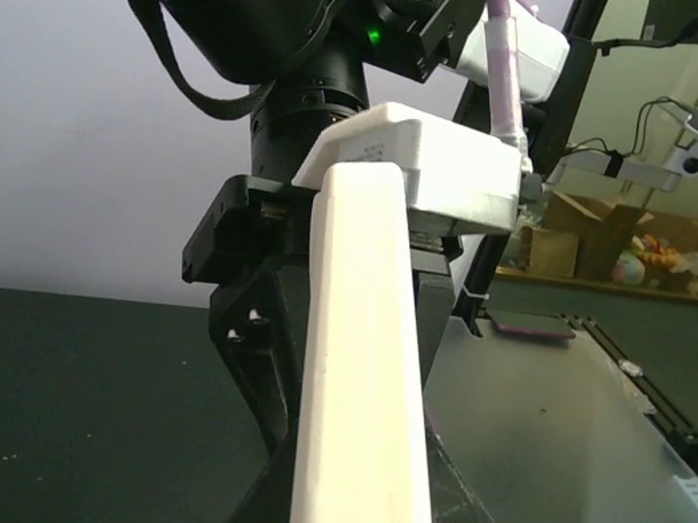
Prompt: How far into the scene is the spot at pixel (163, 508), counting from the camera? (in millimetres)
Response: 456

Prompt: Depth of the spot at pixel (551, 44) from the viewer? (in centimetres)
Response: 39

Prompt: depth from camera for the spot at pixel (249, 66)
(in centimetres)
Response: 20

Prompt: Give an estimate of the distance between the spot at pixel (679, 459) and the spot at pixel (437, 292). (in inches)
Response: 26

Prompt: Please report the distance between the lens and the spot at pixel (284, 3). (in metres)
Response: 0.19

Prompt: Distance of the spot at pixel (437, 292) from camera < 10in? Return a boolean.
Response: true

